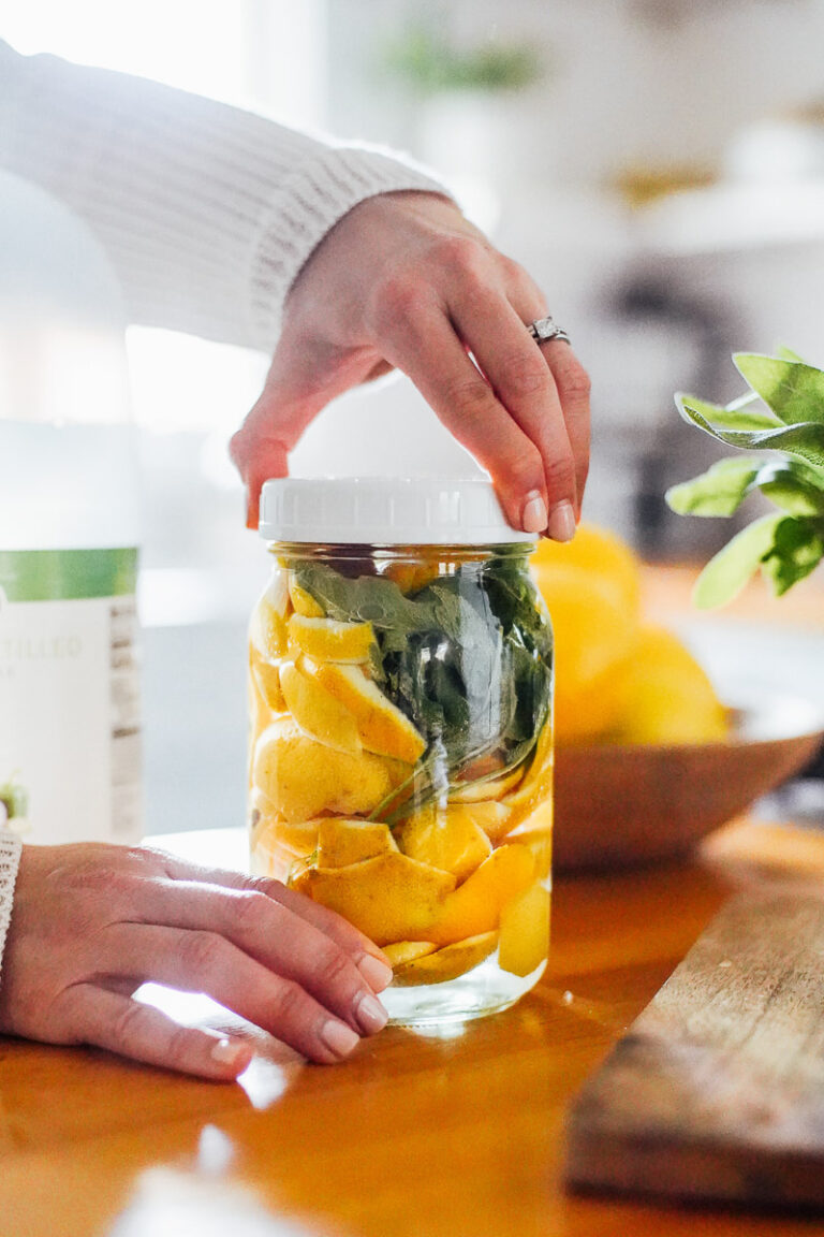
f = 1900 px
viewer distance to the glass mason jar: 60.0 cm.
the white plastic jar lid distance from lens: 60.2 cm.
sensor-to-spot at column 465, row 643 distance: 60.9 cm.
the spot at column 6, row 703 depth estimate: 73.4 cm.
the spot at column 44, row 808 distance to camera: 74.1 cm.
